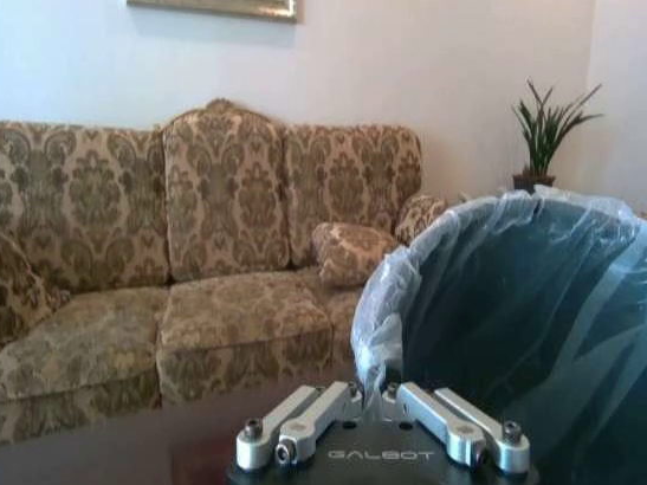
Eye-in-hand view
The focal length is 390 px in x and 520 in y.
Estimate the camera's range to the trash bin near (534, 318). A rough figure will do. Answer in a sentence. Seen from the camera, the trash bin near (534, 318) lies at a depth of 0.3 m.
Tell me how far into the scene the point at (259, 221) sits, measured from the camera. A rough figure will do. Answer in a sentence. The point at (259, 221) appears at a camera distance of 1.8 m.
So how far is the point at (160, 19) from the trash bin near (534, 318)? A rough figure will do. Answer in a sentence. Going straight from the point at (160, 19) to the trash bin near (534, 318) covers 2.1 m.
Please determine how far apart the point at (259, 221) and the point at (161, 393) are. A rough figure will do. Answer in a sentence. In the real scene, the point at (259, 221) and the point at (161, 393) are separated by 0.8 m, point to point.
